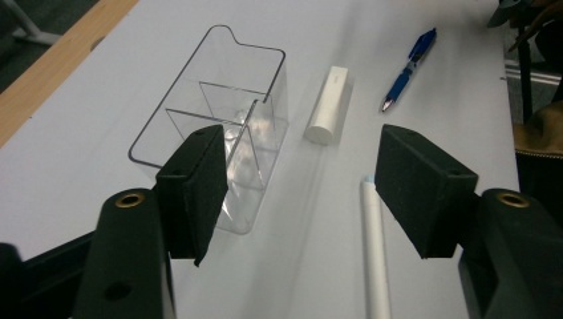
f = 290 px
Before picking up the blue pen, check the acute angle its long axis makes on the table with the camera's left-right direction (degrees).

56

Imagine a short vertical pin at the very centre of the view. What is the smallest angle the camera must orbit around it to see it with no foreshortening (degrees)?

59

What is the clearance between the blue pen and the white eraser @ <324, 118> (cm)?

4.2

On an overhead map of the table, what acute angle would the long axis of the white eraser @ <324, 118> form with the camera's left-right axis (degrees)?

68

